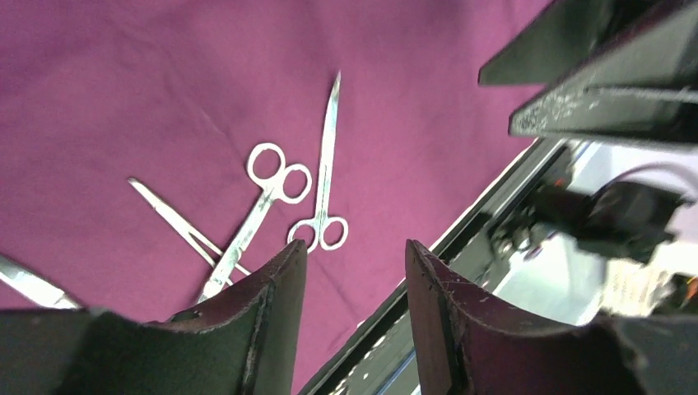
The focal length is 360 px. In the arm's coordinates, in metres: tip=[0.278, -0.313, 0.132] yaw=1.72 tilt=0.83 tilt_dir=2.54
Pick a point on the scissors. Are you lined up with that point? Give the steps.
Scissors: pixel (321, 221)
Spot straight below the gripper: (252, 186)
Offset right in the picture ≈ 0.052 m
Offset up in the picture ≈ -0.037 m
Picture right, in the arm's axes = (cos(yaw), sin(yaw)) = (cos(1.72), sin(1.72)) = (-0.149, 0.989)
Picture up, in the arm's axes = (-sin(yaw), cos(yaw)) = (-0.989, -0.149)
Move = offset right × picture right + offset up × picture up = 0.052 × (-0.149, 0.989) + (-0.037) × (-0.989, -0.149) = (0.029, 0.057) m
Goal = tip + move = (0.278, -0.313) + (0.029, 0.057) = (0.307, -0.256) m
Length of the move = √(0.029² + 0.057²) = 0.064 m
Lined up (within 0.02 m)? 0.064 ≥ 0.02, so no
